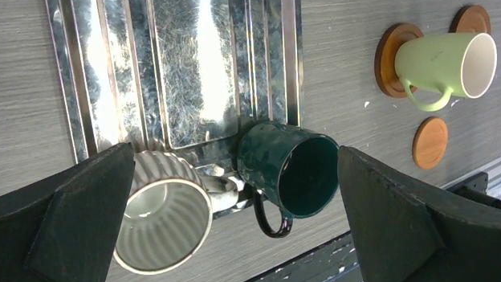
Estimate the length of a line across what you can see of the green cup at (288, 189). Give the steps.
Actual size ≈ 11.5 cm
Opposite edges: (288, 125), (288, 234)
Size in the image = 234 - 125 = 109 px
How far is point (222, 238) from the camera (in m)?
0.413
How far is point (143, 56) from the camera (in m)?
0.331
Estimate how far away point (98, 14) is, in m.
0.305
